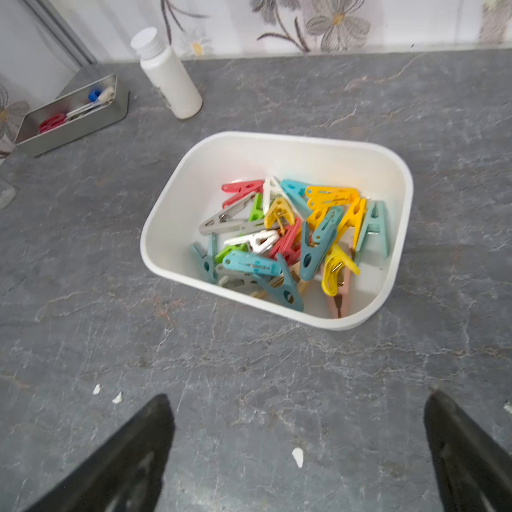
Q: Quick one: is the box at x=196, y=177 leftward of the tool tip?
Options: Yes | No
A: Yes
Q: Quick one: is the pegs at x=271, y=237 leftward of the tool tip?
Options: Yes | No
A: Yes
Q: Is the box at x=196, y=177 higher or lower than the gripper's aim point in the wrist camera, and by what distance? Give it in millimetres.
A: 7 mm up
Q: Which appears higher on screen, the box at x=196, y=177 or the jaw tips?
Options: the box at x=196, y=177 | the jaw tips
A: the box at x=196, y=177
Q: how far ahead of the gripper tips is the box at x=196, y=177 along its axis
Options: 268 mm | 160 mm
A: 268 mm
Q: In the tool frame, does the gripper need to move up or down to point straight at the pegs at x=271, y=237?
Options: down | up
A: down
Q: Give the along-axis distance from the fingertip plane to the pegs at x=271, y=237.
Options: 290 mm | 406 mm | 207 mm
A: 207 mm
